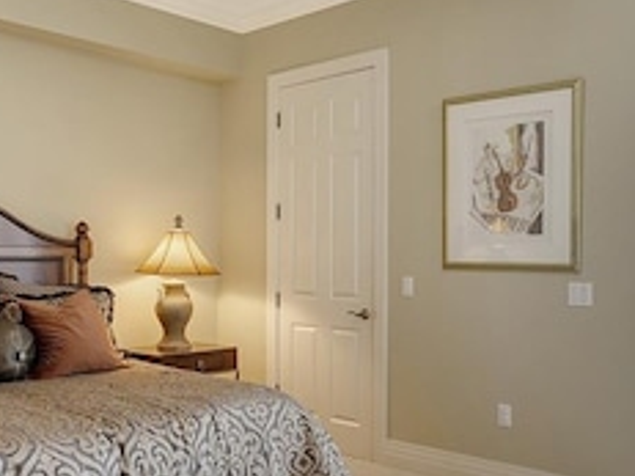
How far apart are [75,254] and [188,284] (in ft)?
3.23

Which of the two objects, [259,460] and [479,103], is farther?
[479,103]

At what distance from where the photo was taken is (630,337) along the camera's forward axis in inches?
140

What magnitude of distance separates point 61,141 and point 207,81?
4.09ft

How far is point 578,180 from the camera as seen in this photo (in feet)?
12.2

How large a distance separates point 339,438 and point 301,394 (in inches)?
15.7

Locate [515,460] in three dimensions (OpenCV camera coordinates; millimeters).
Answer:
(1007, 1143, 3920)

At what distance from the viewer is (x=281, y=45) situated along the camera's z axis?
199 inches

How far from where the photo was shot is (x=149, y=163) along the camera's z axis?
5026 mm

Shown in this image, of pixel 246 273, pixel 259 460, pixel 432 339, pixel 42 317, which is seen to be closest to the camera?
pixel 259 460

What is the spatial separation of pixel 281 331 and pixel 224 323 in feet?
1.83

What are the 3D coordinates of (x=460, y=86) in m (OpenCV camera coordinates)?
(0.77, -0.82, 4.18)

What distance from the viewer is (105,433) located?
251 cm

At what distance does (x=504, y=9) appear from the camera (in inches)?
158

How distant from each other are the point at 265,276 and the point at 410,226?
3.94 ft

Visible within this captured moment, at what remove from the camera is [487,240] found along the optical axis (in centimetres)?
406

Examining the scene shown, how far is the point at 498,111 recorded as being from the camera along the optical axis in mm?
4024

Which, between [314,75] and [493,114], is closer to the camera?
[493,114]

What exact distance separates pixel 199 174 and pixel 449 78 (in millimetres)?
1969

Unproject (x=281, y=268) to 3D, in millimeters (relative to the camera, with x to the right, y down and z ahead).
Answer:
(-247, 202, 5035)

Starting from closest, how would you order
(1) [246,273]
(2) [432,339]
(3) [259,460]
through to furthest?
(3) [259,460] → (2) [432,339] → (1) [246,273]

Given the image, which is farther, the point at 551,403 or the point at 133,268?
the point at 133,268

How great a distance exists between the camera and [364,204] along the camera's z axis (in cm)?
461
